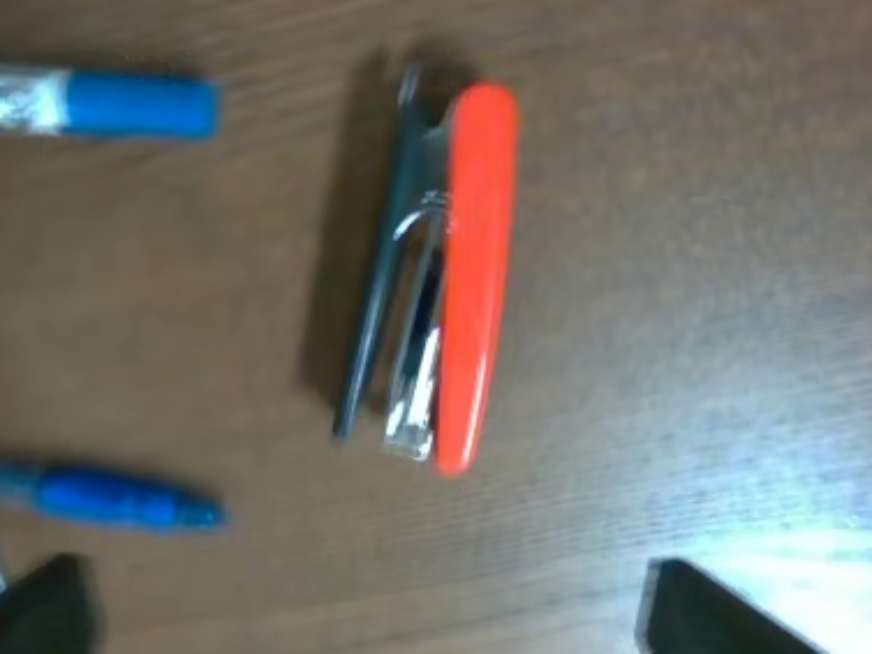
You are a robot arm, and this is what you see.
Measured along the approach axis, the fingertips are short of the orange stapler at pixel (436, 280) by 0.116 m.
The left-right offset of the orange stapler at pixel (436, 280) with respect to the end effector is 0.016 m to the right.
